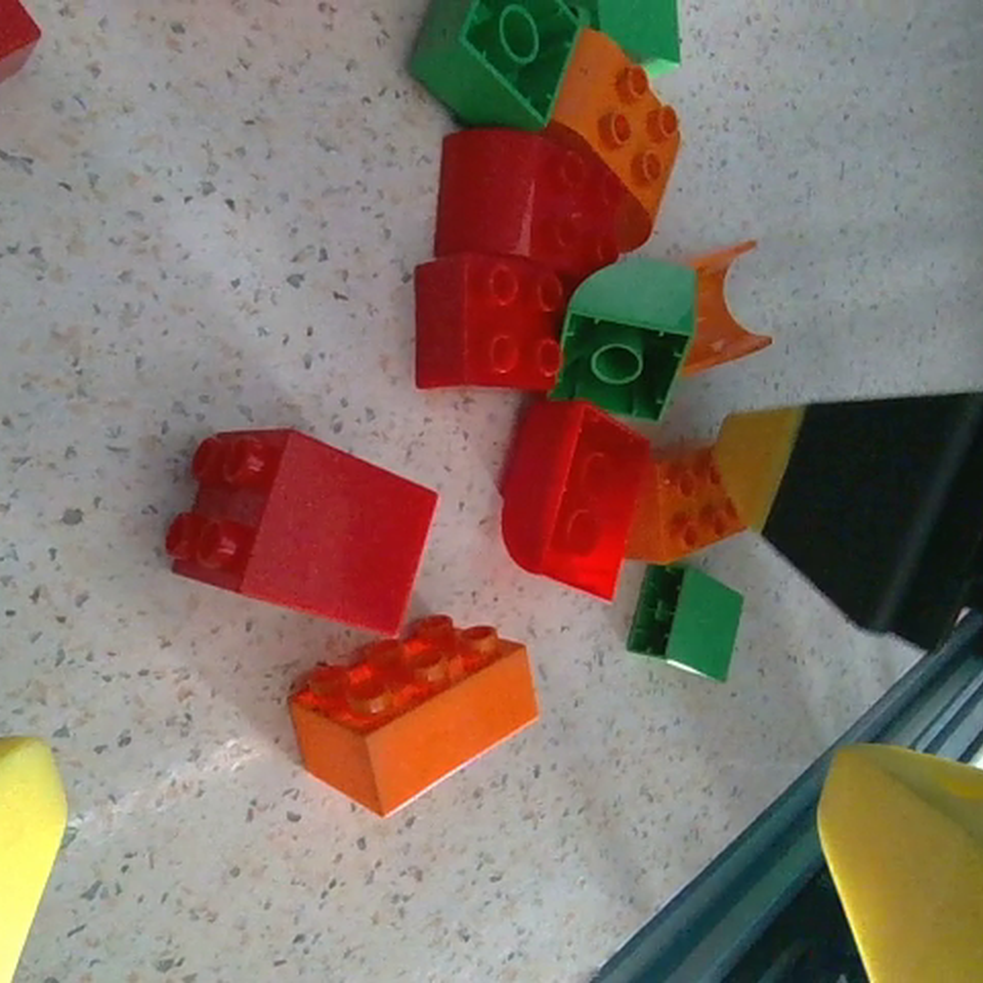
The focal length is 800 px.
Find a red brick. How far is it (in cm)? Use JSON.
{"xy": [302, 527], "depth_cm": 14.8}
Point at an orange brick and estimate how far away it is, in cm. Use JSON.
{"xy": [412, 711], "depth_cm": 16.6}
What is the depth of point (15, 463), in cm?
14.6
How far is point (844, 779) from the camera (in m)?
0.088
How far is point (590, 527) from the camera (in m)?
0.214
